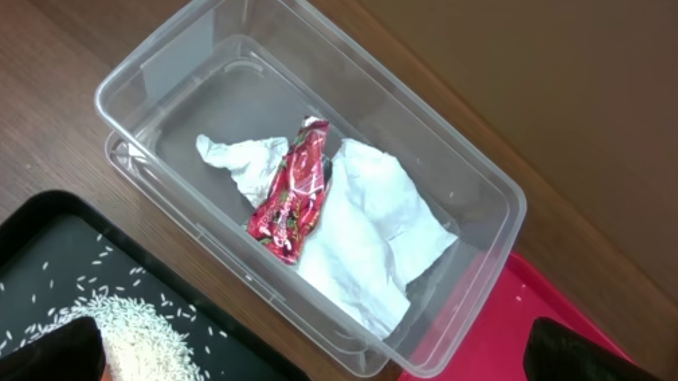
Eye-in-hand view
The straight-line distance between the crumpled napkin seen at (379,231) and the red wrapper seen at (298,192) is 8.9 centimetres.
The distance between the lens and the crumpled napkin seen at (379,231) is 41.4 centimetres.
The camera sees the red wrapper seen at (298,192) at a depth of 38.0 centimetres.
In this photo, of the spot at (385,55) and the spot at (379,361), the more distant one is the spot at (385,55).
The spot at (81,264) sits 34.5 centimetres from the camera.
Taking depth into account, the spot at (552,114) and the spot at (286,150) are 28.9 centimetres apart.
By my estimate, the spot at (286,150) is 40.7 centimetres from the camera.
Relative to the camera, the spot at (571,246) sits at a depth of 52.8 centimetres.
